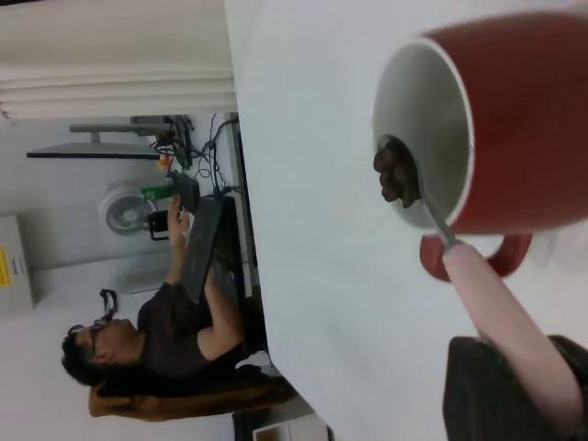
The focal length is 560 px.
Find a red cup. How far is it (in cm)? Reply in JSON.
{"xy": [484, 98], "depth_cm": 18.8}
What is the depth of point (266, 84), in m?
0.671
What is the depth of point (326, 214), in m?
0.556
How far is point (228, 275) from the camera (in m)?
1.316
